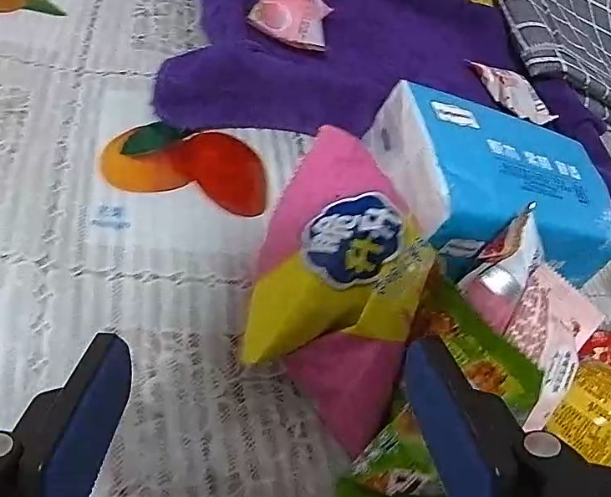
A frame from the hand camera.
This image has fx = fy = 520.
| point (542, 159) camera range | 264 mm |
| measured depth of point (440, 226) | 222 mm |
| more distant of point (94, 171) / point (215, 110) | point (215, 110) |
